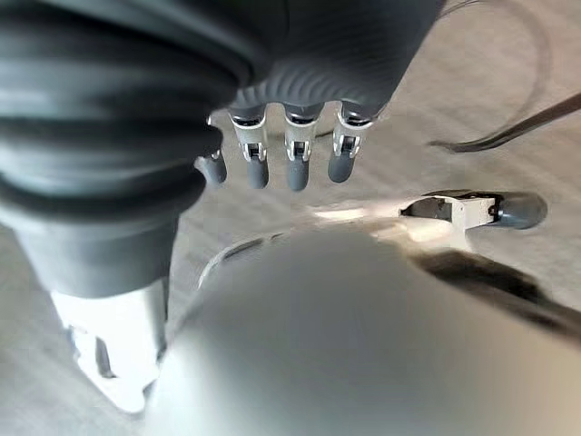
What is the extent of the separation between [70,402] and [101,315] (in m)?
0.954

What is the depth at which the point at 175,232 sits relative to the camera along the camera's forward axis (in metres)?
0.073

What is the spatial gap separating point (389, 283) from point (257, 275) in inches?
1.90

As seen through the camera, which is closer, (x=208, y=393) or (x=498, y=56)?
(x=208, y=393)

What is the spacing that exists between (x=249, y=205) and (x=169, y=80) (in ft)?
1.913

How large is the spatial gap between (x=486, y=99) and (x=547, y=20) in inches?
6.95

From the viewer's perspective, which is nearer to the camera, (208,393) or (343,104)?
(208,393)

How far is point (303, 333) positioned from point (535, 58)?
0.727 m

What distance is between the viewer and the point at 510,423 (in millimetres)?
65

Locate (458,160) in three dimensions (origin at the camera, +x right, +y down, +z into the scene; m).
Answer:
(0.352, -0.138, 0.556)

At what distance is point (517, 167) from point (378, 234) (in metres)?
0.569

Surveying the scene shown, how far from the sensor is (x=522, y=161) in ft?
1.765

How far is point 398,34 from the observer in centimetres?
8.0

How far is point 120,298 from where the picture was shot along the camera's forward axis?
63mm

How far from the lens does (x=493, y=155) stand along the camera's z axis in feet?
1.788

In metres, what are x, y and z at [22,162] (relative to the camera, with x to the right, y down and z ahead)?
(-0.038, -0.010, 0.043)

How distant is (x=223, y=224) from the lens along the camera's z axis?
25.12 inches

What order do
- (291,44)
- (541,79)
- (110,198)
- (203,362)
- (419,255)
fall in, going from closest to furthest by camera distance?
(110,198)
(291,44)
(203,362)
(419,255)
(541,79)

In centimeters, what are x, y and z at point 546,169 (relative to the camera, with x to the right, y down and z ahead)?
(50.4, -11.7, 53.2)

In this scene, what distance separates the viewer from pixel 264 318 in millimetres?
96

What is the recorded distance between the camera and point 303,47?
72 mm

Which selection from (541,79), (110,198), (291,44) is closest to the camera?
(110,198)

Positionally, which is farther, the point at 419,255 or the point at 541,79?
the point at 541,79
